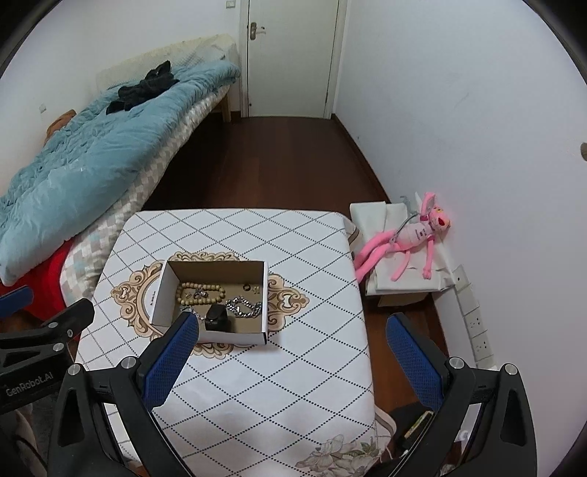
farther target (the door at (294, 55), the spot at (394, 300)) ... the door at (294, 55)
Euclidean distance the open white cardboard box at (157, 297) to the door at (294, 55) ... 86.7 inches
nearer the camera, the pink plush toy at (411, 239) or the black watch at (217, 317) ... the black watch
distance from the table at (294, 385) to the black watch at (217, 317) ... 6.2 inches
